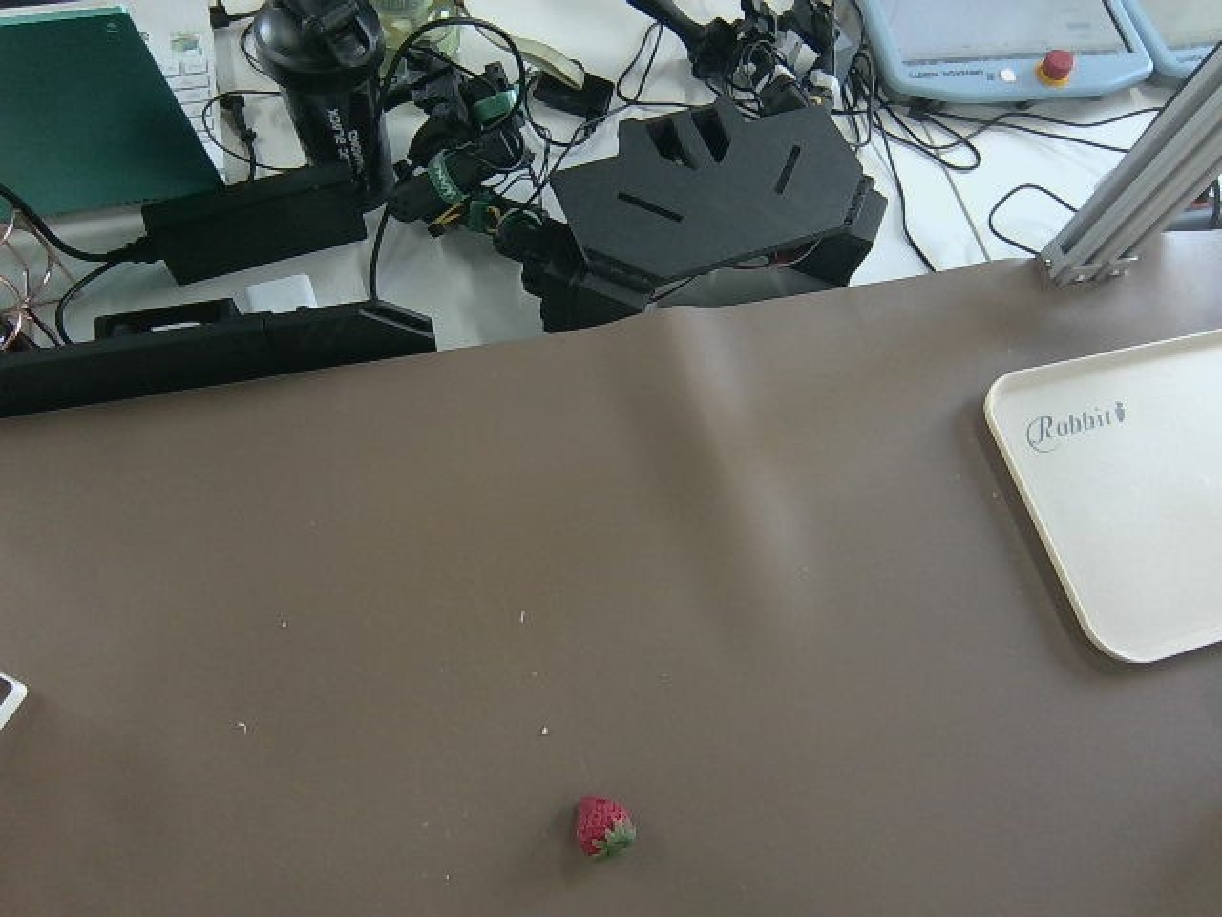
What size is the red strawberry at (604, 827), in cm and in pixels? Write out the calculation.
Real size ≈ 3.1 cm
Endpoints: (577, 827), (632, 827)
Apparent size = 632 − 577 = 55 px
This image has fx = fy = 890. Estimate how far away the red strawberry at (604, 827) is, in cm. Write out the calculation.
Distance = focal length × real size ÷ apparent size = 890 × 3.1 ÷ 55 = 50.2 cm
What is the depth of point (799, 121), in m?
0.733
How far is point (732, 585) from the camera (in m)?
0.588
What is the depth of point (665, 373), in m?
0.645
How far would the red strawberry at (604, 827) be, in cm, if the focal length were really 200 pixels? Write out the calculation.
Distance = focal length × real size ÷ apparent size = 200 × 3.1 ÷ 55 = 11.3 cm
